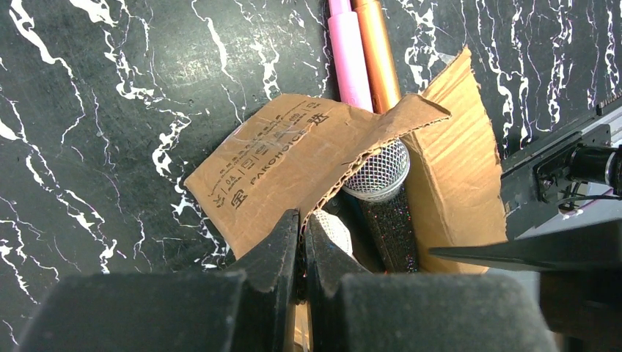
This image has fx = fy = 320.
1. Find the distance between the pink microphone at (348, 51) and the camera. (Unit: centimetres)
34.0 centimetres
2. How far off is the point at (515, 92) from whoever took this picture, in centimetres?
48.2 centimetres
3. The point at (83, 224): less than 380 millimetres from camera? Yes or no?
yes
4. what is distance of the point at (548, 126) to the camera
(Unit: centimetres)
52.7 centimetres
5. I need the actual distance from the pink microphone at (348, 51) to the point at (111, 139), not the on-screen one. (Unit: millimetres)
254 millimetres
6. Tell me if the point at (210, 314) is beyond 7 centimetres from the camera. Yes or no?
no
